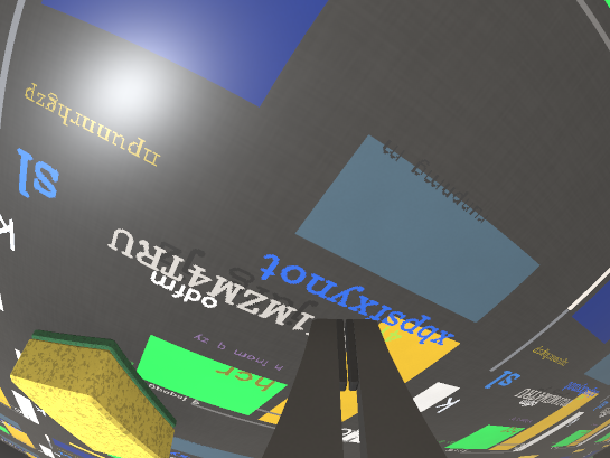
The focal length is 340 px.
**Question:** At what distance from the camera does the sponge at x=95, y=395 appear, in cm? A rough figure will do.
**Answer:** 12 centimeters

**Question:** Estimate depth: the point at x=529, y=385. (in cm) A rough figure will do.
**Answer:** 18 centimeters

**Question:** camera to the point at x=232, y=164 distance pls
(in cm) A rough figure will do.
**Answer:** 9 centimeters

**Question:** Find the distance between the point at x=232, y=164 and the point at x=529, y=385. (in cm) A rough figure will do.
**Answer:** 23 centimeters

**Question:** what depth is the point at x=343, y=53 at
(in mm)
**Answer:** 74 millimeters

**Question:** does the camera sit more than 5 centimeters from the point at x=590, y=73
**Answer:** yes

